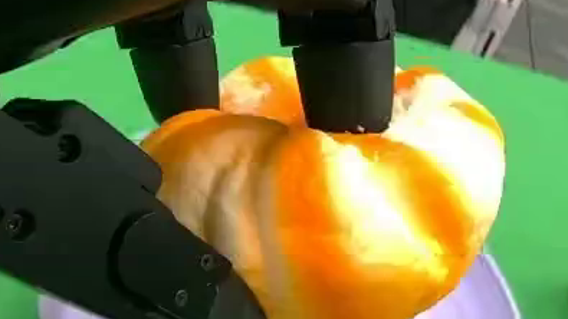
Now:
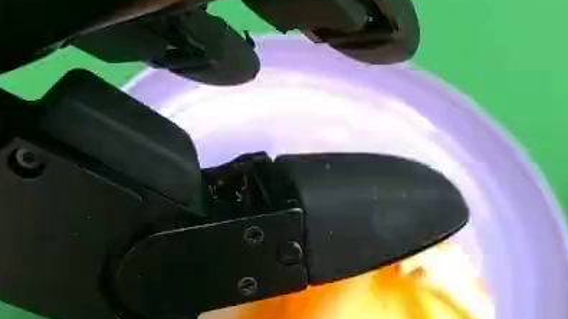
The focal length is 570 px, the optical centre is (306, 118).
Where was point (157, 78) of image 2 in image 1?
hidden
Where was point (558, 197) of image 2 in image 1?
[511, 285]
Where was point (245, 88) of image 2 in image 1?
hidden
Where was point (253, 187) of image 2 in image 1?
moved
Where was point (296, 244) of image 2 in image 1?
moved
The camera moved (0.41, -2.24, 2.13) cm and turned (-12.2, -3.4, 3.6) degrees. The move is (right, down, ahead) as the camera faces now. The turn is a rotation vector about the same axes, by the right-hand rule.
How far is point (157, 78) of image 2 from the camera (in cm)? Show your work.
In image 1: hidden, so can't triangulate
Depth ≈ 24.4 cm
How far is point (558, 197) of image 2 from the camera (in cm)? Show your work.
In image 1: (511, 285)
Lens distortion: small
With the camera's turn undone = (511, 285) rotated by (12.2, 3.4, -3.6) degrees = (548, 148)
Shift in y = 148 - 197 = -49 px
Pixels from centre = 148 - 118 = 30 px
Depth = (focal length * move down - pixels from centre * move ahead) / shift = (570 * (-2.24) - 30 * 2.13) / (-49) = (-1276.8 - 63.9) / (-49) = -1340.7 / (-49) = 27.4 cm
